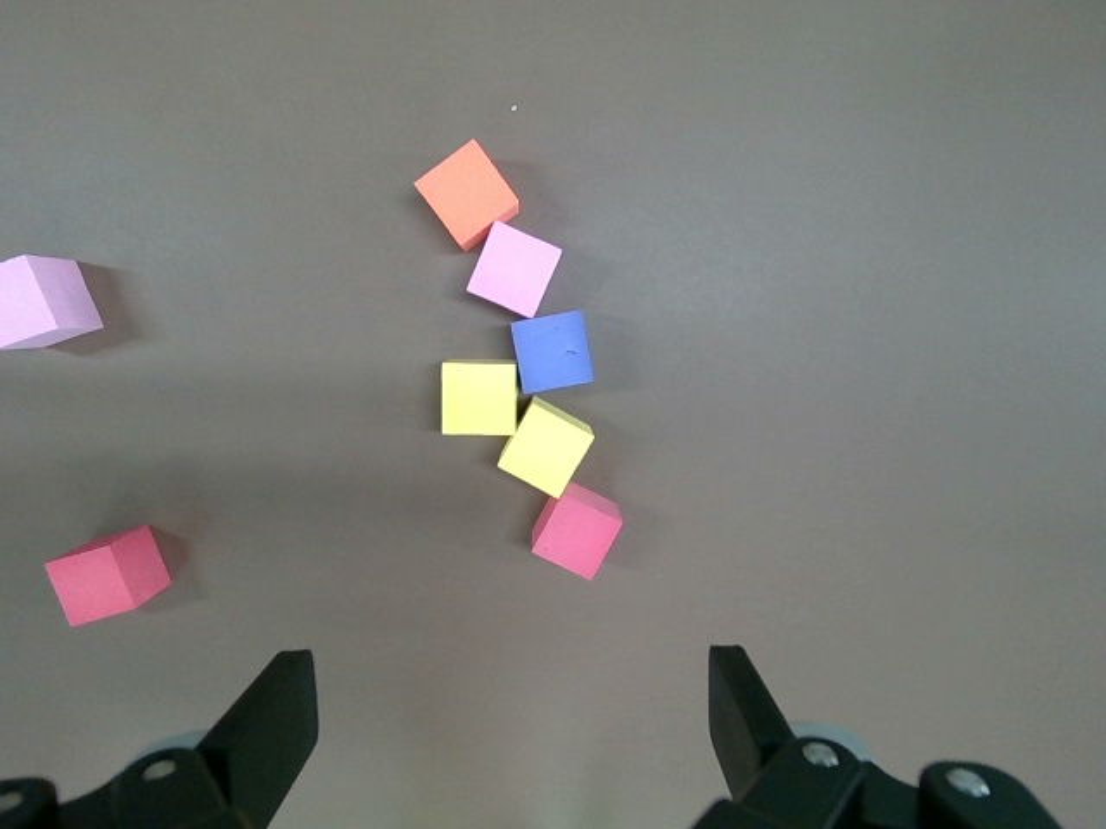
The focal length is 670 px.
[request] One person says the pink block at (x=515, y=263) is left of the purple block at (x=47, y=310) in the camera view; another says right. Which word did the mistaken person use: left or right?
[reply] left
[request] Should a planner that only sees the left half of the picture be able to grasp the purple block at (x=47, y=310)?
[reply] yes
